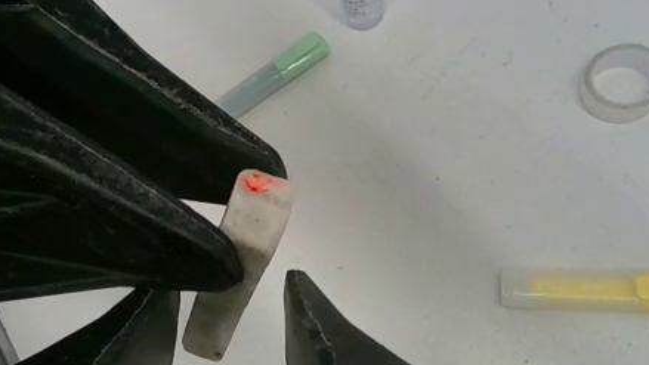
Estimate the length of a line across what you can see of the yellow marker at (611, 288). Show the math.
Actual size: about 2.3 cm
Edges: (611, 309), (612, 272)
Apparent size = sqrt((612 - 611)^2 + (309 - 272)^2) = 37 px
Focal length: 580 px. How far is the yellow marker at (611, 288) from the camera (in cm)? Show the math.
Depth = focal length * actual size / apparent size = 580 * 2.3 / 37 = 36.1 cm
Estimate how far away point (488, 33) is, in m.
0.441
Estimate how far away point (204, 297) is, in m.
0.131
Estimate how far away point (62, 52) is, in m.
0.122
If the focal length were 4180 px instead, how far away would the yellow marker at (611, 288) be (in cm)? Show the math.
Depth = focal length * actual size / apparent size = 4180 * 2.3 / 37 = 259.8 cm
